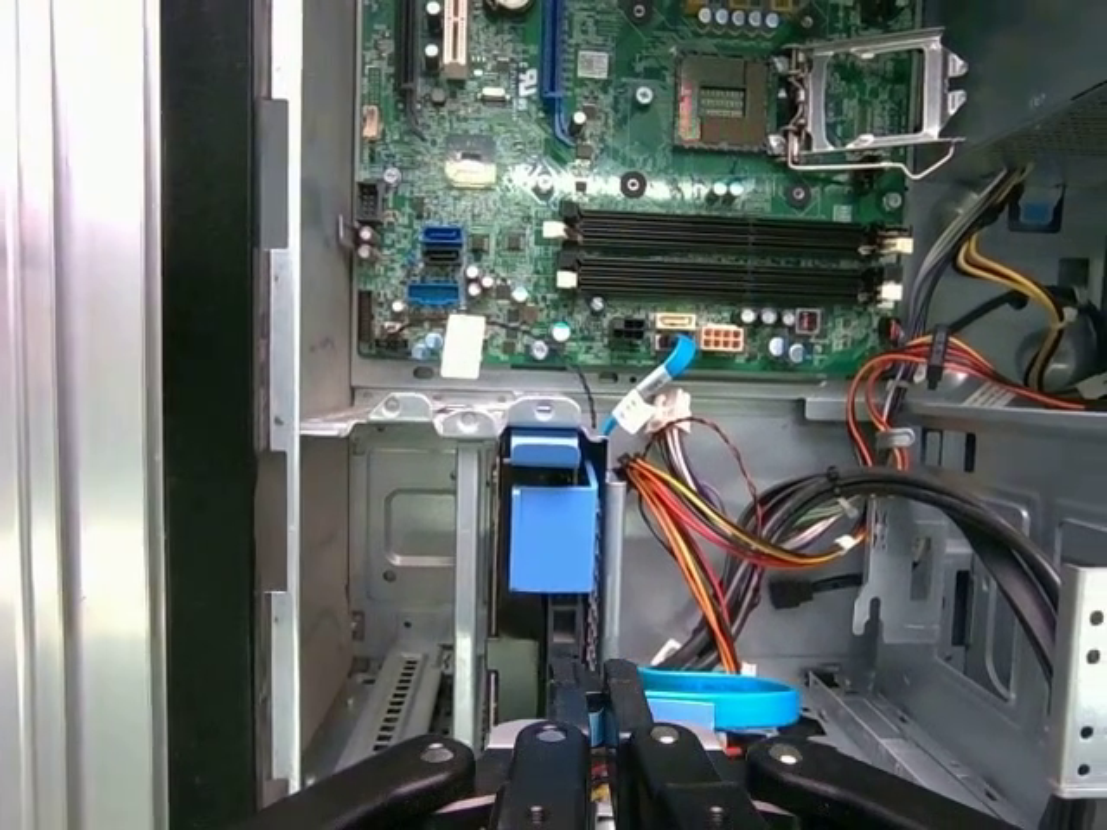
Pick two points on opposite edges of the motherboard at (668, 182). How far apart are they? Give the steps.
Actual size ≈ 24.6 cm
Edges: (358, 174), (902, 189)
Apparent size = √((902 - 358)² + (189 - 174)²) = 544 px
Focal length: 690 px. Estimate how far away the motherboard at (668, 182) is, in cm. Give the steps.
Distance = focal length × actual size / apparent size = 690 × 24.6 / 544 = 31.2 cm
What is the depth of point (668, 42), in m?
0.302
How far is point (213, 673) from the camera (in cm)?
15.0
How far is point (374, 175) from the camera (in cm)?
29.6
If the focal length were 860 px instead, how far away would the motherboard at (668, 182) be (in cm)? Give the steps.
Distance = focal length × actual size / apparent size = 860 × 24.6 / 544 = 38.9 cm
